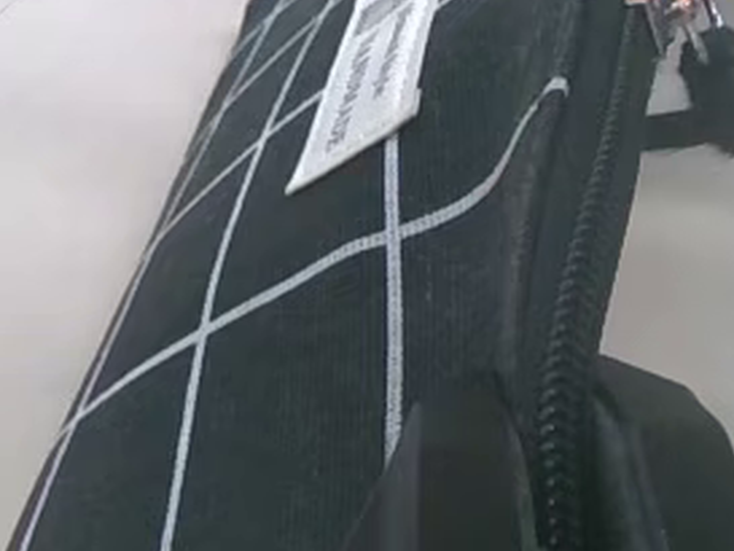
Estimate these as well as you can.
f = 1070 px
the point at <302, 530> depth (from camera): 12.2 centimeters
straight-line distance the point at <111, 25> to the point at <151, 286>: 15.5 centimeters
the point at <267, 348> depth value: 14.9 centimeters
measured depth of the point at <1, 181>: 27.8 centimeters
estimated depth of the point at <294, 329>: 14.6 centimeters
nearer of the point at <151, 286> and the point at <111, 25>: The point at <151, 286>
